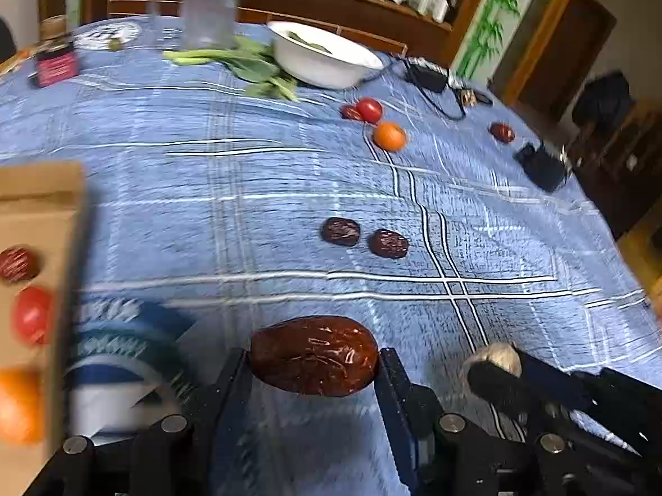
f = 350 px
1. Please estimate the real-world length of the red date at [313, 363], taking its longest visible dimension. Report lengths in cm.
4.3
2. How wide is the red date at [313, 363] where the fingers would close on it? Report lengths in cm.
2.7
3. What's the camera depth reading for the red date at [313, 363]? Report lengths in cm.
10.7
